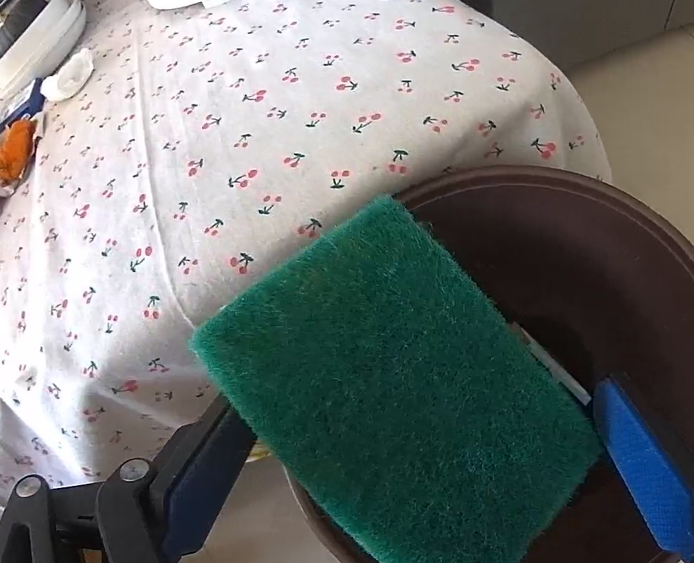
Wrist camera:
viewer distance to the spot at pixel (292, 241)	8.7 inches.
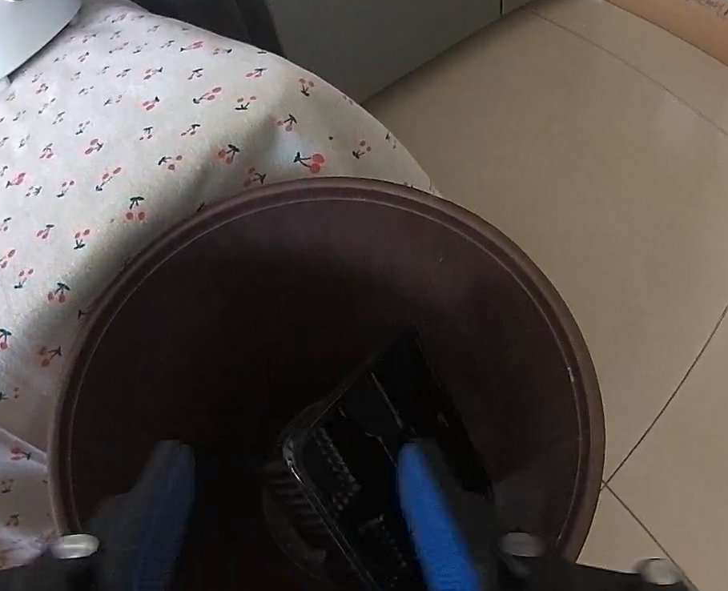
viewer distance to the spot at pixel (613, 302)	20.3 inches.
